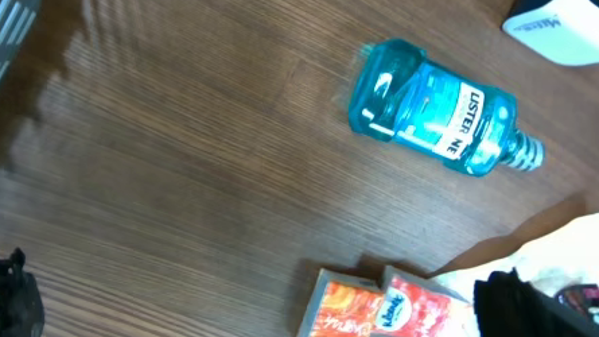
will need to grip the blue bottle, how wide is it
(in millimeters)

63

